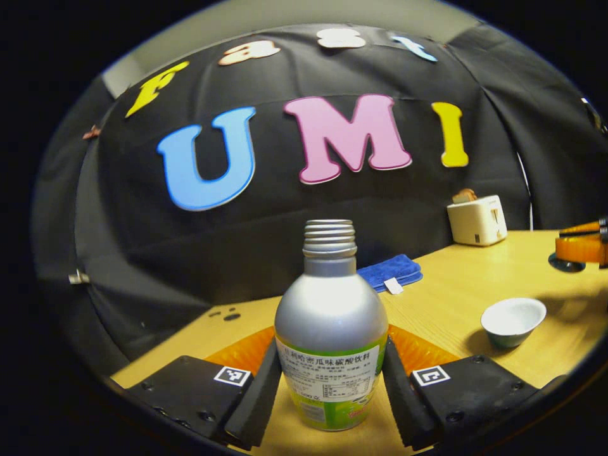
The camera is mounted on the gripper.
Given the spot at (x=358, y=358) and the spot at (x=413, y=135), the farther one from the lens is the spot at (x=413, y=135).
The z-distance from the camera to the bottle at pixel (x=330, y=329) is 0.076 meters.
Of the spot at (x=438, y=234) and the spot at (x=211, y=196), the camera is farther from the spot at (x=438, y=234).
